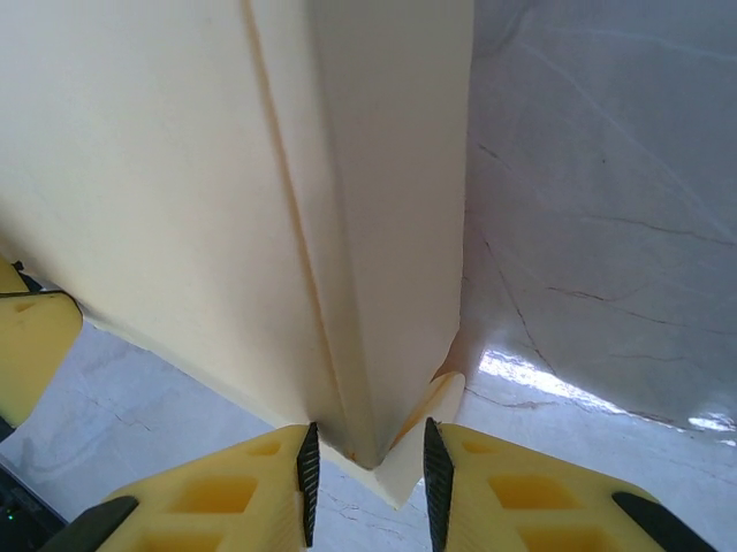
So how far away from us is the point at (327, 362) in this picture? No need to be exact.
8 centimetres
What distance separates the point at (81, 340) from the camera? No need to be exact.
24 centimetres
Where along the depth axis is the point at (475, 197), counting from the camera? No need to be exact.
10 centimetres
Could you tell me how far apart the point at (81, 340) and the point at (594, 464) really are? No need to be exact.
25 centimetres
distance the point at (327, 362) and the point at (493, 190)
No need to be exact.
5 centimetres
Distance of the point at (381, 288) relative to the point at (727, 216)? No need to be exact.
6 centimetres
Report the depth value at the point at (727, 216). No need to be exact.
8 centimetres
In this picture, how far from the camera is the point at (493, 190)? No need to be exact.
10 centimetres
